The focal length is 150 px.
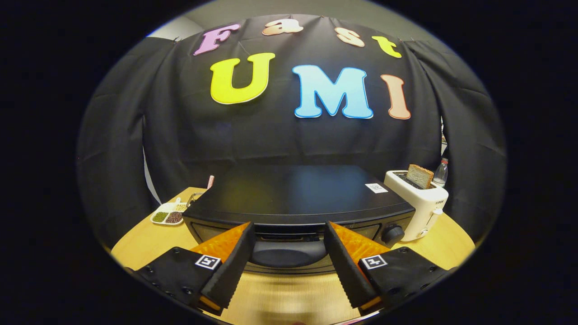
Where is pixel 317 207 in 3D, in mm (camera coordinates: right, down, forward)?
(31, 56, 178)

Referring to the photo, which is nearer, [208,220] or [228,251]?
[228,251]

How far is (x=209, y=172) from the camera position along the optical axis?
1.986 feet

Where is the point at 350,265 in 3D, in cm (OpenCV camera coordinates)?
(3.6, 7.0, 6.8)

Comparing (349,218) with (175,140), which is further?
(175,140)

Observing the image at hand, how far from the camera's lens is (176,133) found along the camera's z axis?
0.543 metres

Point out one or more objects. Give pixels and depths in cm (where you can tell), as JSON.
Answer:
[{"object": "white pop-up toaster", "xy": [421, 203]}, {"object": "clear bottle", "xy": [441, 172]}, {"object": "small divided dish", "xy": [167, 215]}, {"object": "control knob", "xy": [393, 234], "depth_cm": 15.3}, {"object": "bench", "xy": [289, 294]}, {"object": "toaster oven", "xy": [298, 198], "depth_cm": 20.0}]

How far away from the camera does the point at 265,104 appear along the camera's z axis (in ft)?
1.782

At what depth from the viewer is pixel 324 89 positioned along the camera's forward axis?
53.2cm

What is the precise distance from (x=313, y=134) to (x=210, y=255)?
0.572 metres

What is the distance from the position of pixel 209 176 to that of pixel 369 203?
2.144ft

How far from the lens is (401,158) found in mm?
626

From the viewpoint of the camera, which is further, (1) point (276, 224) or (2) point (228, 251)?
(1) point (276, 224)

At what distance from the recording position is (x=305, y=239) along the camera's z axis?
150 millimetres

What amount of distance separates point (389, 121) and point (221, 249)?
78.7cm

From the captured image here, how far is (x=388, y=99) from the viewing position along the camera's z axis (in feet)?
1.781

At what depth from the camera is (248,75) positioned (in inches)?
20.03

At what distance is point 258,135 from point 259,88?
234 mm
